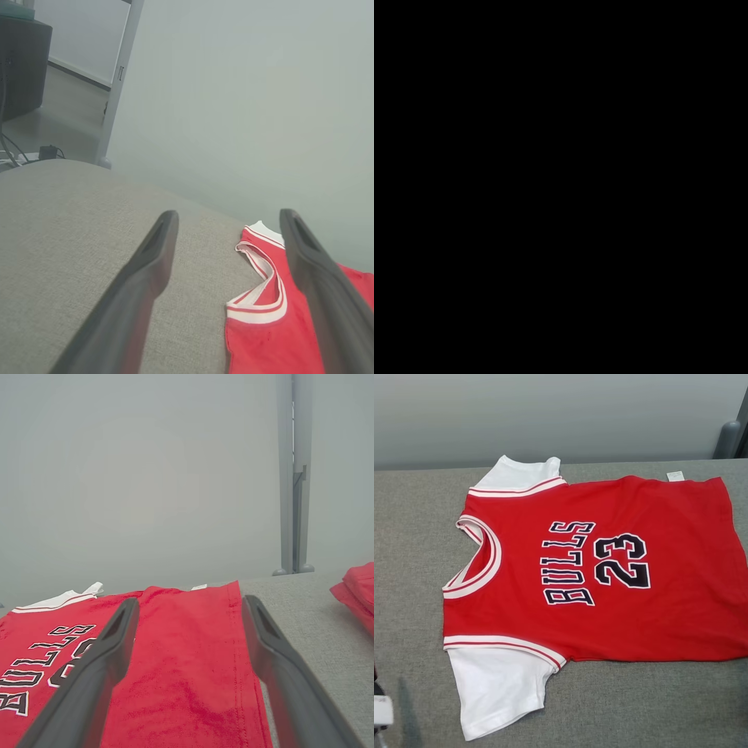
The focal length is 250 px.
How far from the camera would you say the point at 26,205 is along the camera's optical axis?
33.8 centimetres

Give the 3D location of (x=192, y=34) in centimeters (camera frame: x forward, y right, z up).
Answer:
(63.0, 1.4, 36.6)

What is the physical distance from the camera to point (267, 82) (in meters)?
0.62

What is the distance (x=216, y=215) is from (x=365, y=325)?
1.358 ft

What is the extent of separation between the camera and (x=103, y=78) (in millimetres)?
2703

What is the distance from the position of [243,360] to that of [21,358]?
168 mm

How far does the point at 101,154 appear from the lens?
0.81m

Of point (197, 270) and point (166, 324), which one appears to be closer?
point (166, 324)

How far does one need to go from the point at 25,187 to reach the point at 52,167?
0.10 m

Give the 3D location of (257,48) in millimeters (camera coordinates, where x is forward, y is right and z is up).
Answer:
(600, 168, 332)

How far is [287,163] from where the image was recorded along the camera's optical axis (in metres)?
0.68

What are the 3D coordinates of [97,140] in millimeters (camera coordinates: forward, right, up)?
(1619, -511, 273)

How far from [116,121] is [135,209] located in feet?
1.46

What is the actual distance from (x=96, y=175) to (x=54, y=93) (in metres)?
1.92

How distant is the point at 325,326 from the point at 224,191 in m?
0.70

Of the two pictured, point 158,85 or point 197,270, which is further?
point 158,85

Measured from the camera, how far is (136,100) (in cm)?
72.6

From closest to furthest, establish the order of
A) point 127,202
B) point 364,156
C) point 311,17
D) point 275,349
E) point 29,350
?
point 29,350
point 275,349
point 127,202
point 311,17
point 364,156

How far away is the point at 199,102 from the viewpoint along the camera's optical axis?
2.236 ft

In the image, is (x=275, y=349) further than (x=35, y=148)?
No

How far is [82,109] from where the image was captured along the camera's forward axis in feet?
6.54

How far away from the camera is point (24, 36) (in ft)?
4.19

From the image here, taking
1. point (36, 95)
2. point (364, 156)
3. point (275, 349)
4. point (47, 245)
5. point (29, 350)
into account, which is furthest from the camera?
point (36, 95)
